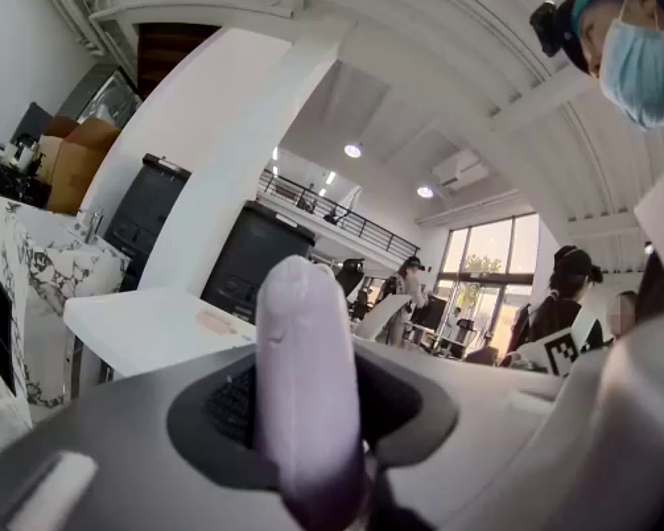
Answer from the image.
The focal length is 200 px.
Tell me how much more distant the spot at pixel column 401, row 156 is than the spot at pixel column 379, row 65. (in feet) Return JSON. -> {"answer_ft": 14.9}
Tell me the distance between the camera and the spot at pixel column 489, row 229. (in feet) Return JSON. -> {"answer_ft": 17.1}
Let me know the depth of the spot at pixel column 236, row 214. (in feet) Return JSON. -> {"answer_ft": 3.0}
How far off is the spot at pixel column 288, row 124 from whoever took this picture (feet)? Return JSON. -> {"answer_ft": 3.1}
